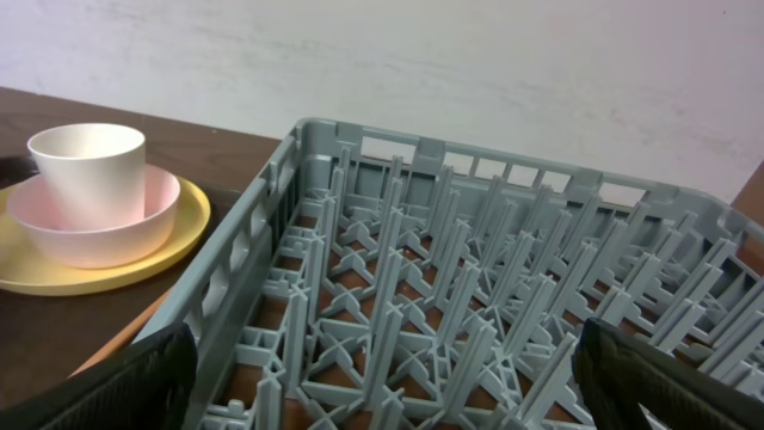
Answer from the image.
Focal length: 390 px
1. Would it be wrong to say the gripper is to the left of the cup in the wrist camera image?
yes
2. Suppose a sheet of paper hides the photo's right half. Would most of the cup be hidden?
no
